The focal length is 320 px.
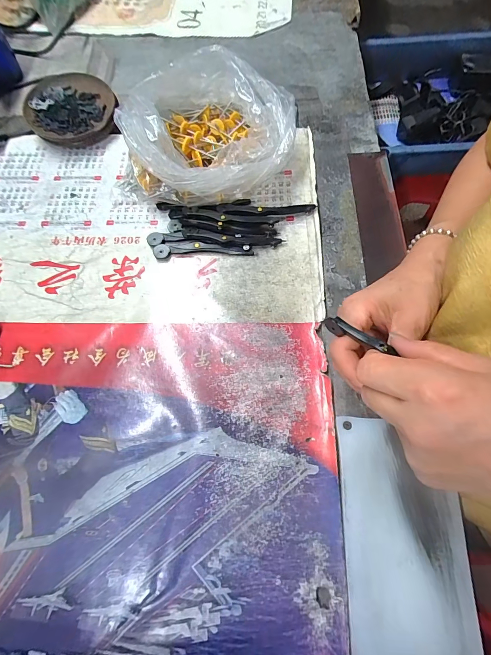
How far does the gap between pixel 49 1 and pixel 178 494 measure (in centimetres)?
71.1

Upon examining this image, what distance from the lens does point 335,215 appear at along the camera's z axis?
381mm

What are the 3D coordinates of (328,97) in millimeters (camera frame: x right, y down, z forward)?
(115, -319, 448)

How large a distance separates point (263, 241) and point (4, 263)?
301mm

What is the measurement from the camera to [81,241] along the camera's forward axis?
0.383m

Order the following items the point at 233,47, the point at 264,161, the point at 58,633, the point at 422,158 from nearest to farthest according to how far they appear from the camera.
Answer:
the point at 58,633 < the point at 264,161 < the point at 233,47 < the point at 422,158

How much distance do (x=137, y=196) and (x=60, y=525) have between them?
0.353 metres

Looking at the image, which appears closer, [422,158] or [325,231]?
[325,231]

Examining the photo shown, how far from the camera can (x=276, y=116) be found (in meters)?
0.370

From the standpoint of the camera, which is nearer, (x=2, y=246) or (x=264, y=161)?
(x=264, y=161)

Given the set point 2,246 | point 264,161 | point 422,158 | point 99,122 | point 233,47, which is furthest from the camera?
point 422,158

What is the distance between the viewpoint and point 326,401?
30.3 centimetres

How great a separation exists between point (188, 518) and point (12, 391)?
0.702 ft

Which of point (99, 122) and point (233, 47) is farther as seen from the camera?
point (233, 47)

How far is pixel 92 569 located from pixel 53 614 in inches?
1.56

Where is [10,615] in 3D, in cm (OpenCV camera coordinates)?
(-19.0, 23.2, 26.0)

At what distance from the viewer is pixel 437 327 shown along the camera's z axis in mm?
259

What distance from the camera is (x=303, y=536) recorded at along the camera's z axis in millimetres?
269

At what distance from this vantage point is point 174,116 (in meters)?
0.393

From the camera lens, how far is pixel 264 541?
10.63 inches

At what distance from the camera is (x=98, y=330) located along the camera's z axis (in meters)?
0.344

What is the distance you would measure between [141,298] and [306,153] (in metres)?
0.277

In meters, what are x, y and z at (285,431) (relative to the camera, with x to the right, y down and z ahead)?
(0.037, 0.097, 0.299)
